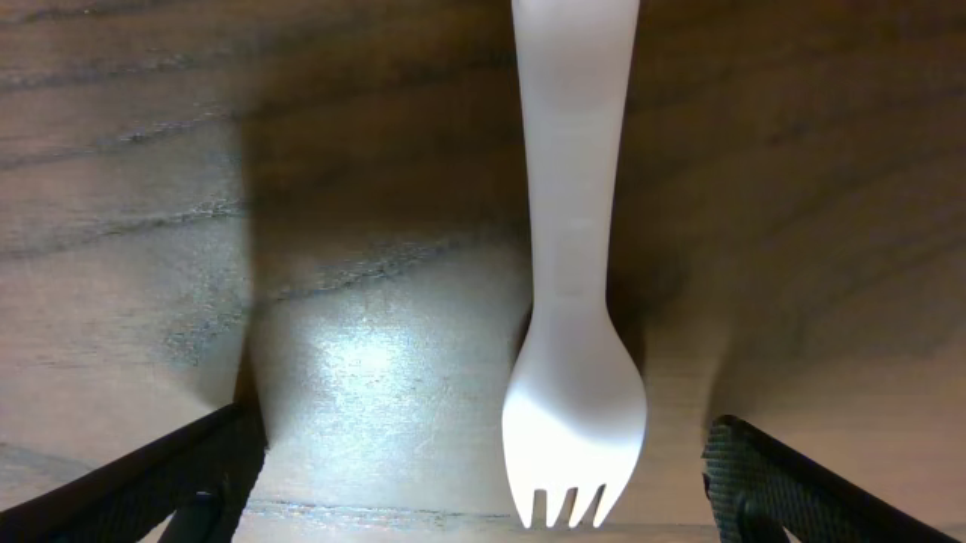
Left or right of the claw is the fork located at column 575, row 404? right
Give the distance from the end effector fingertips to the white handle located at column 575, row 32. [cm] 7.4
